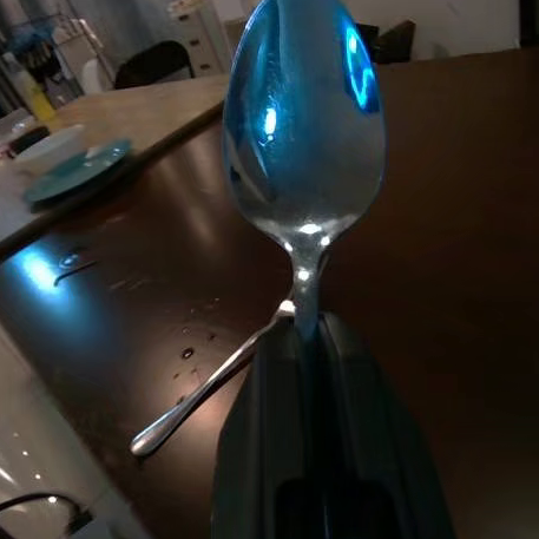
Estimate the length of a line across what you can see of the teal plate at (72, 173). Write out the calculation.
Actual span ≈ 21.2 cm
Endpoints: (23, 198), (130, 144)
Span in the image = √((130 − 23)² + (198 − 144)²) = 120 px
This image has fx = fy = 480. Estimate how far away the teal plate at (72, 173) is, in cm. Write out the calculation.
Depth = focal length × actual span / span in the image = 480 × 21.2 / 120 = 84.8 cm
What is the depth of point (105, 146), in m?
0.88
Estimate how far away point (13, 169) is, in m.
1.08
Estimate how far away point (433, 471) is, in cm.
7.0
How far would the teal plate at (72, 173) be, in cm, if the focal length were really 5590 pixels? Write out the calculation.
Depth = focal length × actual span / span in the image = 5590 × 21.2 / 120 = 987.6 cm
